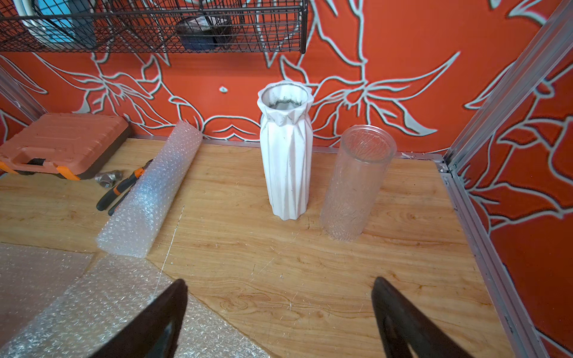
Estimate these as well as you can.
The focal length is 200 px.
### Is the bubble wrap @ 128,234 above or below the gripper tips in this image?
above

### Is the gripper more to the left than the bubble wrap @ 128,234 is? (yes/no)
no

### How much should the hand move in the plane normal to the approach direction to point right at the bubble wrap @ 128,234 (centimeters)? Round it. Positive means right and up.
(-27, -16)

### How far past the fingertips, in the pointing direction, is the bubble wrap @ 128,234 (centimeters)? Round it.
21

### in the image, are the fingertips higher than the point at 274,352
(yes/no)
yes

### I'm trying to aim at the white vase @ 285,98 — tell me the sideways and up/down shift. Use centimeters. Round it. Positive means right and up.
(0, 5)

